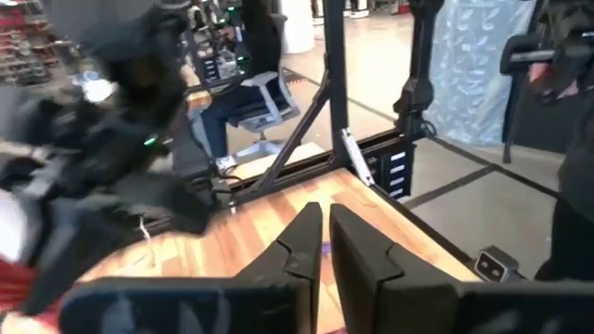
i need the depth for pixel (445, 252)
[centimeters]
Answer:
Approx. 53.5cm
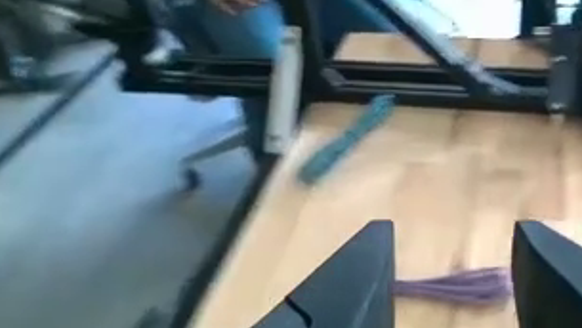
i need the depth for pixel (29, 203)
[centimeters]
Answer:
Approx. 212.4cm
